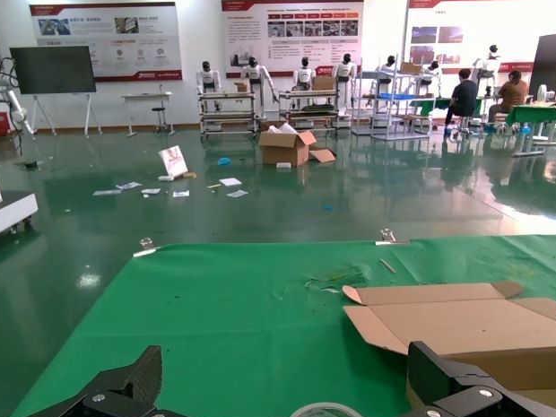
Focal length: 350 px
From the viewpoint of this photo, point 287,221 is 270 cm away.
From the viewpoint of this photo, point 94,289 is 177 cm away.
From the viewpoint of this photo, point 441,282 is 68 cm away.
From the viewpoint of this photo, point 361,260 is 74 cm away.
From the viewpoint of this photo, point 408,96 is 521 cm away.
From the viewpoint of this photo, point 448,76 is 570 cm away.
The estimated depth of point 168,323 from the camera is 56 cm.
